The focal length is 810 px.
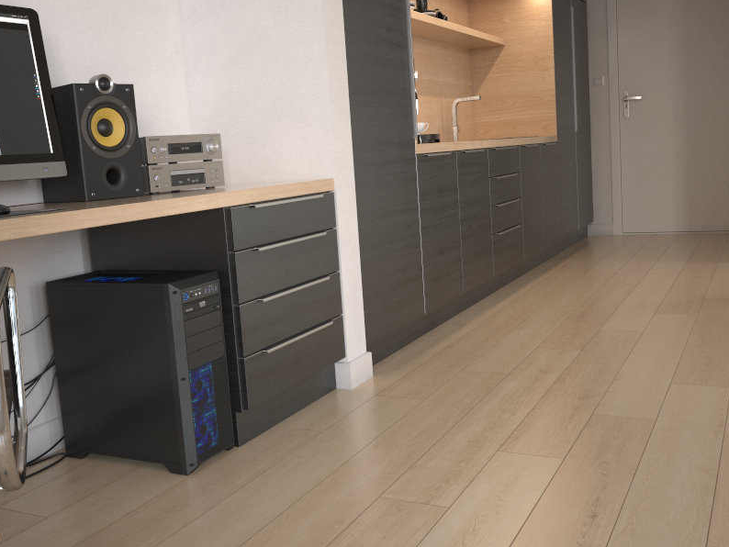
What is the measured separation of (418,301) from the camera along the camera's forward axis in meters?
3.49

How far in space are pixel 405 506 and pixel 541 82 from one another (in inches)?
174

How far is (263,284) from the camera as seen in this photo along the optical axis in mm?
2417

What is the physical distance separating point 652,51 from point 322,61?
4619 millimetres

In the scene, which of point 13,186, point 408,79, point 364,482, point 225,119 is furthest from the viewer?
point 408,79

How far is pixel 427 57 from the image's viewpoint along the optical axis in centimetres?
517

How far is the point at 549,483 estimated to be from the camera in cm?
201

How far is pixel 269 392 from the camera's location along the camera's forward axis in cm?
245

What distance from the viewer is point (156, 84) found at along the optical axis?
2.86 m

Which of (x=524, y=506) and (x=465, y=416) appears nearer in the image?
(x=524, y=506)

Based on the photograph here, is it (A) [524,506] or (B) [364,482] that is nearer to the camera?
(A) [524,506]

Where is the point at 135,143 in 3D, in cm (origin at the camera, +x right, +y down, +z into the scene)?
(-67, -38, 236)

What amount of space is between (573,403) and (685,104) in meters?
4.66

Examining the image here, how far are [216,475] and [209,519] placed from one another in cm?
27

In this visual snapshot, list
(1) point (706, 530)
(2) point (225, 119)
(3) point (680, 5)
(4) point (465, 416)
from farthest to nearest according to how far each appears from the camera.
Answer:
(3) point (680, 5), (2) point (225, 119), (4) point (465, 416), (1) point (706, 530)

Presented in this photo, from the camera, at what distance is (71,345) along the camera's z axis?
7.54 ft

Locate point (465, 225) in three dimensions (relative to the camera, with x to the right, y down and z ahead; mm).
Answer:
(499, -238, 4040)

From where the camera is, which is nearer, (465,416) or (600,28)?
(465,416)

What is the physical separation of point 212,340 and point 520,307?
2244 mm

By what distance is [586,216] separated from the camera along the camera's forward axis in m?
6.67

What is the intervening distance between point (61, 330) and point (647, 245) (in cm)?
483

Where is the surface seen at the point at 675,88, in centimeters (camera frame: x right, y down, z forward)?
(245, -146, 652)

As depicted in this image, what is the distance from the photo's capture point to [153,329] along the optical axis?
84.7 inches
